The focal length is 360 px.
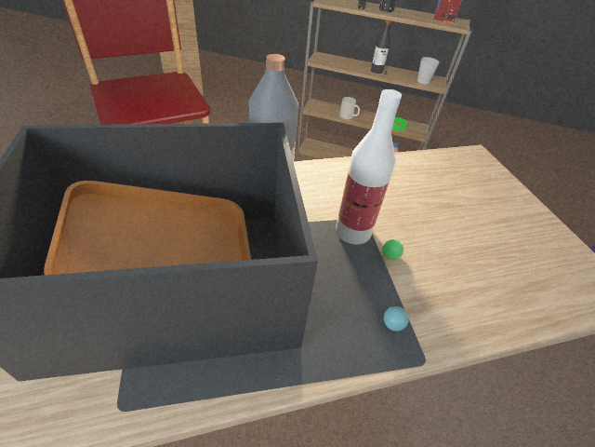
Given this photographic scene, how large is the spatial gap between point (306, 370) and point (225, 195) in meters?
0.351

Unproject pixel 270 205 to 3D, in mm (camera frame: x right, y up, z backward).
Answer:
(-56, 37, -735)

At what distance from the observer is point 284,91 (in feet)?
1.966

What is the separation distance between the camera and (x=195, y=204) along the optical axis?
638 millimetres

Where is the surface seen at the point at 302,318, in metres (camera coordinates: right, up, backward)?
(0.007, -0.131, -0.499)

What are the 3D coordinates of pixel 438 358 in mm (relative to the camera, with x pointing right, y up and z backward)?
(225, -215, -575)

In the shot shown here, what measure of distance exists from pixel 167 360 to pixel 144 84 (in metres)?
1.485

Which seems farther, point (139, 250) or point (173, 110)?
point (173, 110)

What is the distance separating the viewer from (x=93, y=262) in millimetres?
497

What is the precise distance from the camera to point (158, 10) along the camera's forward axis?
1542 millimetres

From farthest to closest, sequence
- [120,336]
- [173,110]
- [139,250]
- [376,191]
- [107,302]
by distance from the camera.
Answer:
[173,110]
[376,191]
[139,250]
[120,336]
[107,302]

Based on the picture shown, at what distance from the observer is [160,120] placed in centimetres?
145.4

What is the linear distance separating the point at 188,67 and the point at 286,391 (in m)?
2.371

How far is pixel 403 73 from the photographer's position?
1779mm

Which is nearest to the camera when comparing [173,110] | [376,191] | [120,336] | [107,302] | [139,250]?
[107,302]

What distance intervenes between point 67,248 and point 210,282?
23.8 centimetres

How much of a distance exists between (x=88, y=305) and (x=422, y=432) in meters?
1.129

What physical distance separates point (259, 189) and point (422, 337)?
1.290ft

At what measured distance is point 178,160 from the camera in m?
0.625

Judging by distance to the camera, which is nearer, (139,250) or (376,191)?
(139,250)

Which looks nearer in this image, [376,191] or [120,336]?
[120,336]

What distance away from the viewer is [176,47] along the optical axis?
1.659 m

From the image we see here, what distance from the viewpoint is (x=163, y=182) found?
0.652 meters
